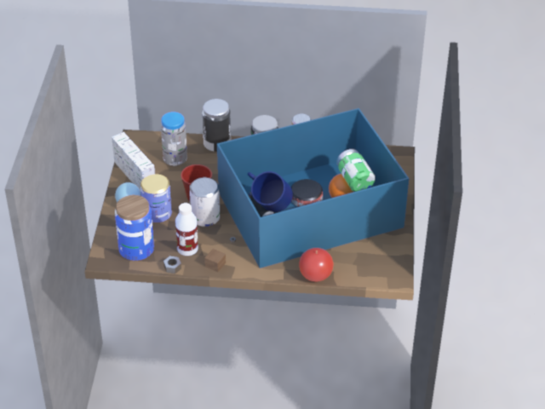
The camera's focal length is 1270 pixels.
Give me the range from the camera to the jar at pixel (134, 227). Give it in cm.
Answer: 310
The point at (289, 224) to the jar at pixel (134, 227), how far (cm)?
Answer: 38
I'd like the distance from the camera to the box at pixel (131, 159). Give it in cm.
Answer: 333
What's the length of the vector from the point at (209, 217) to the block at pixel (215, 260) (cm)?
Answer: 15
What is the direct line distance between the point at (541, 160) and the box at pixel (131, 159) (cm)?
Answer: 211
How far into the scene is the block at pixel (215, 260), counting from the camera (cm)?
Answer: 314
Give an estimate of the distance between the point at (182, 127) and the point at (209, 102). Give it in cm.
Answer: 12
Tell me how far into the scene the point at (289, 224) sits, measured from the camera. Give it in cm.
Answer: 310
